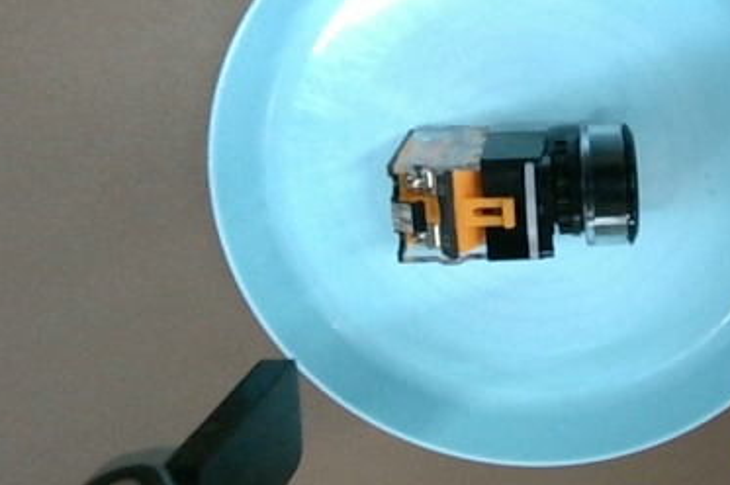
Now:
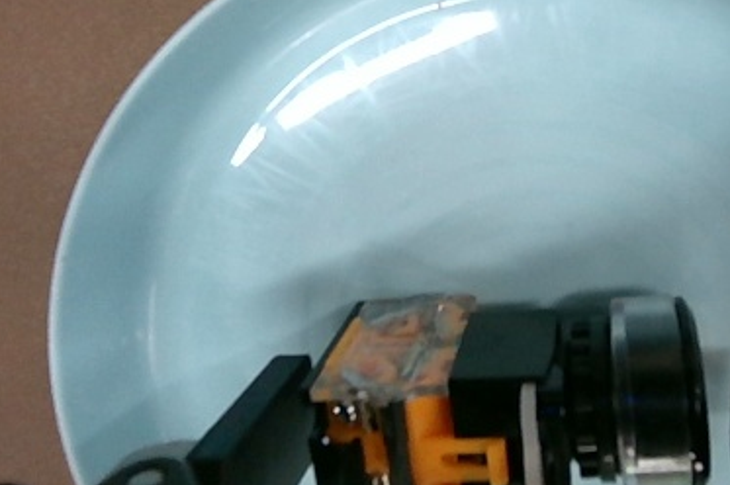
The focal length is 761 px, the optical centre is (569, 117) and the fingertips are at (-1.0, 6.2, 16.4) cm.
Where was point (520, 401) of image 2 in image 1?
[525, 172]
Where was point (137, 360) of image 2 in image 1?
[258, 172]
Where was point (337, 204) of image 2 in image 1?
[397, 63]
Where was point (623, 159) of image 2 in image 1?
[590, 36]
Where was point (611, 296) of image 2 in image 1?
[580, 123]
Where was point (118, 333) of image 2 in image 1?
[248, 152]
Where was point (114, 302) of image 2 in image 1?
[245, 129]
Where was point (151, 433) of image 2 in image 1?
[265, 222]
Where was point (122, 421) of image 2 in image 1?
[247, 213]
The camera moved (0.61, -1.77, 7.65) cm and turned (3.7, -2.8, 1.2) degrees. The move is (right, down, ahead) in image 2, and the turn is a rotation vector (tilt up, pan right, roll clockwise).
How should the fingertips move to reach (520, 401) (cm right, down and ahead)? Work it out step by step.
Match in image 1: (525, 172)
Lens distortion: small
With the camera's turn undone = (525, 172) rotated by (-3.7, 2.8, -1.2) degrees = (564, 222)
Disparity in y = 222 - 401 = -179 px
Pixels from centre = 222 - 117 = 105 px
Depth = (focal length * move down - pixels from centre * move ahead) / disparity = (761 * (-1.77) - 105 * 7.65) / (-179) = (-1346.97 - 803.25) / (-179) = -2150.22 / (-179) = 12.0 cm
Right of the camera = (x - centre x) * depth / focal length = (520 - 569) * 12.0 / 761 = -0.8 cm
Down from the camera = (y - centre y) * depth / focal length = (401 - 117) * 12.0 / 761 = 4.5 cm
Offset = (right, down, depth) - fingertips = (-0.8, 4.5, 12.0) - (-1.0, 6.2, 16.4) = (0.2, -1.7, -4.4) cm
If I closed now, would that point be between the fingertips? no
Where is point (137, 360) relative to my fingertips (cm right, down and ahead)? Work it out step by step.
Match in image 1: (258, 172)
Lens distortion: small
With the camera's turn undone = (258, 172) rotated by (-3.7, 2.8, -1.2) degrees = (300, 226)
Disparity in x = 300 - 137 = 163 px
Pixels from centre = 300 - 569 = -269 px
Depth = (focal length * move right - pixels from centre * move ahead) / disparity = (761 * 0.61 - (-269) * 7.65) / 163 = (464.21 - (-2057.85)) / 163 = 2522.06 / 163 = 15.5 cm
Right of the camera = (x - centre x) * depth / focal length = (137 - 569) * 15.5 / 761 = -8.8 cm
Down from the camera = (y - centre y) * depth / focal length = (360 - 117) * 15.5 / 761 = 4.9 cm
Offset = (right, down, depth) - fingertips = (-8.8, 4.9, 15.5) - (-1.0, 6.2, 16.4) = (-7.8, -1.3, -0.9) cm
If I closed now, would that point be between the fingertips? no
